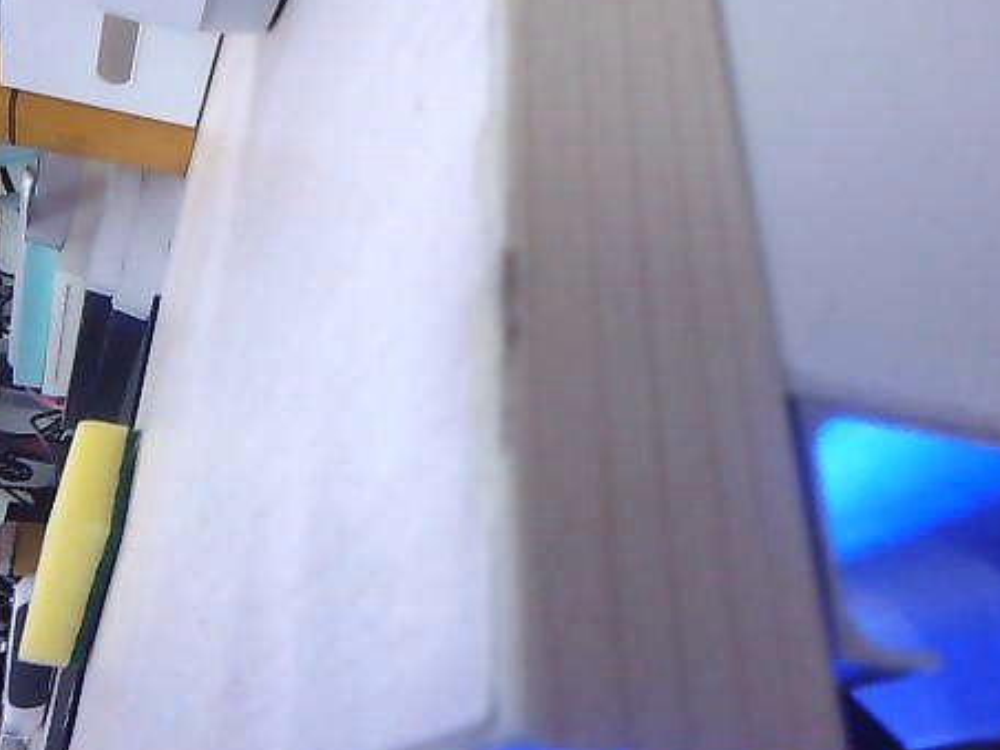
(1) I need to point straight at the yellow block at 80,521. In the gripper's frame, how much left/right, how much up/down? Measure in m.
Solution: 0.159 meters to the left, 0.274 meters down
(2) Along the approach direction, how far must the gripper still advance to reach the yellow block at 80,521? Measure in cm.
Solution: 26.0 centimeters
